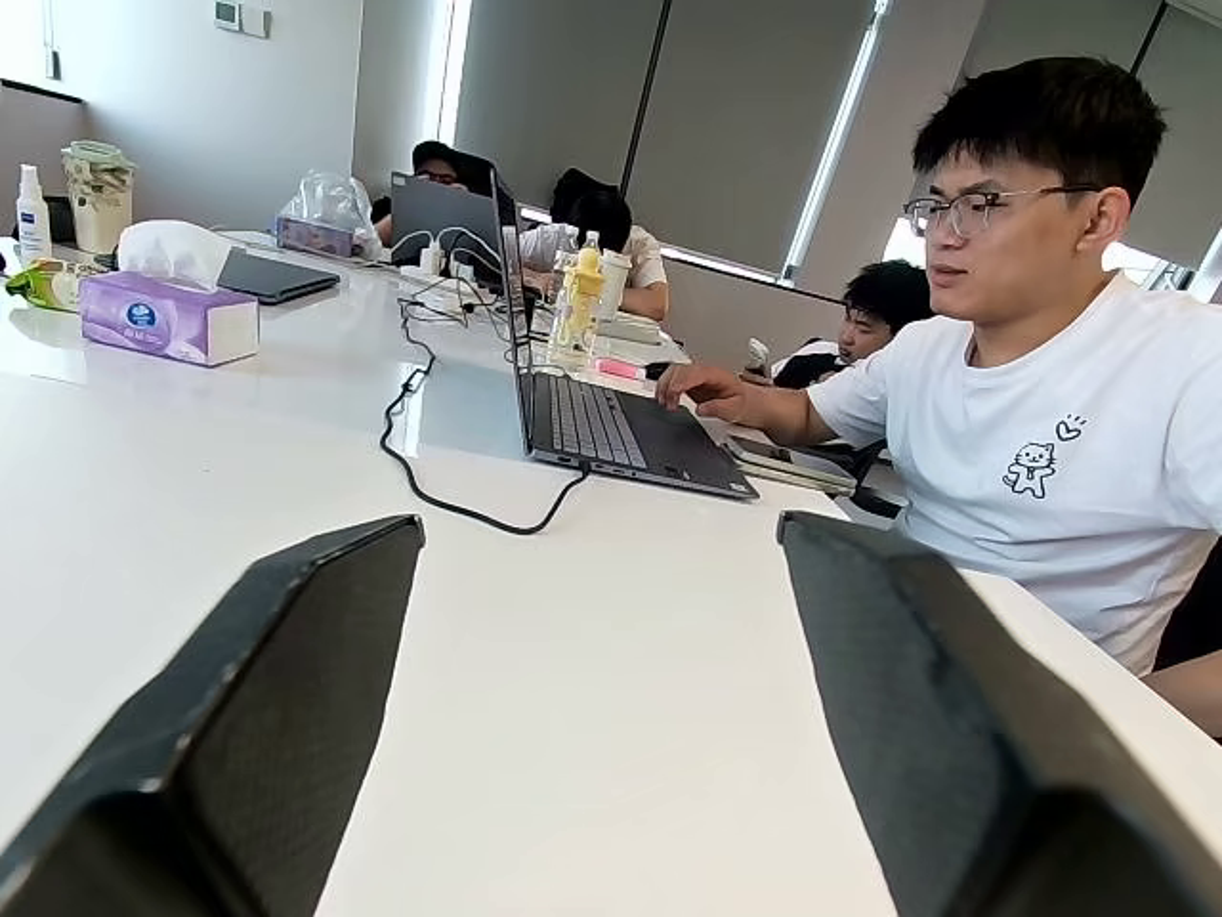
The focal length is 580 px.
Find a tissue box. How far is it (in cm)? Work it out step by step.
Pixel: (142, 314)
Endpoints: (161, 355), (174, 286)
Apparent span = √((174 − 161)² + (355 − 286)²) = 70 px
Physical span ≈ 6.9 cm
Distance from the camera = focal length × physical span / apparent span = 580 × 6.9 / 70 = 57.2 cm
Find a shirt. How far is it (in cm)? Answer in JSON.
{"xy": [1058, 469], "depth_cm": 68.0}
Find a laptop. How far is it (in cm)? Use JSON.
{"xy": [621, 434], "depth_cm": 70.6}
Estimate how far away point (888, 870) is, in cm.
7.0
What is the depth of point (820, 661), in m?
0.088
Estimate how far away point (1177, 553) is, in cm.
66.1
